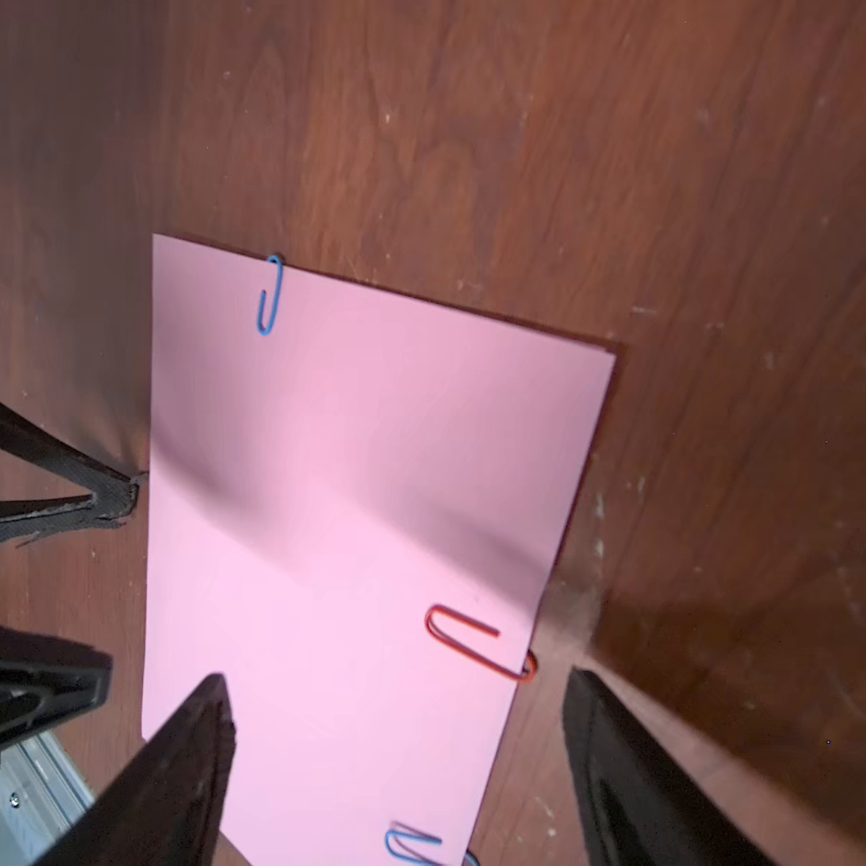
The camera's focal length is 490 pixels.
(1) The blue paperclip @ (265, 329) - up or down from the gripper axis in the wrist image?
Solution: Up, as the camera sees it.
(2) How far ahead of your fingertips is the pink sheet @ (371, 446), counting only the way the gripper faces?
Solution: About 4.8 cm, forward only.
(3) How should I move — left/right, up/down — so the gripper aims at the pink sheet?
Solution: Translate 0.9 cm left and 2.7 cm up.
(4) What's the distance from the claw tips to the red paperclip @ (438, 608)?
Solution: Close to 2.9 cm.
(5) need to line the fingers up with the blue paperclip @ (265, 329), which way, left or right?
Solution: Hmm, left.
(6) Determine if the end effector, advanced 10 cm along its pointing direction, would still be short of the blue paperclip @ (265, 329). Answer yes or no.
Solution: No
